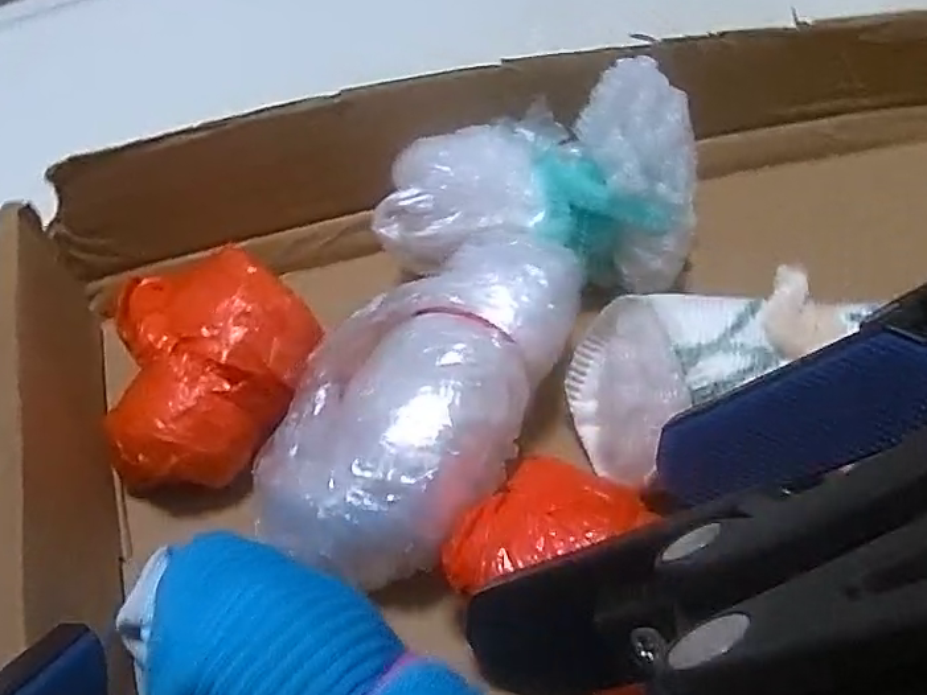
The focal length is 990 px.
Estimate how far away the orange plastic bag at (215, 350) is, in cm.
21.5
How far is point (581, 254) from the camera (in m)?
0.211
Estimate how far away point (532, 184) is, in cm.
21.2
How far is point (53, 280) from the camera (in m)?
0.221
